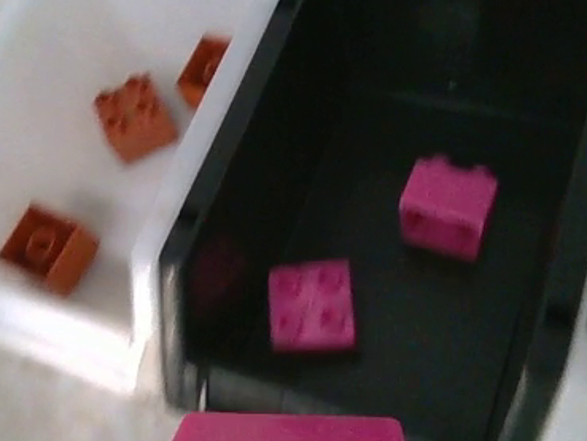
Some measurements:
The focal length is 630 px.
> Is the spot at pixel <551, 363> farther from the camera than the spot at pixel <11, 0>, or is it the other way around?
spot at pixel <11, 0>
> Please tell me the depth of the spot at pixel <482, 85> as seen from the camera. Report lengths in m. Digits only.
0.271
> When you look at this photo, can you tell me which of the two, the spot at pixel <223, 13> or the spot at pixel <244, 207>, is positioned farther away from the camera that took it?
spot at pixel <223, 13>
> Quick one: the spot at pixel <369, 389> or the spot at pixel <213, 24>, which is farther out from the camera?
spot at pixel <213, 24>
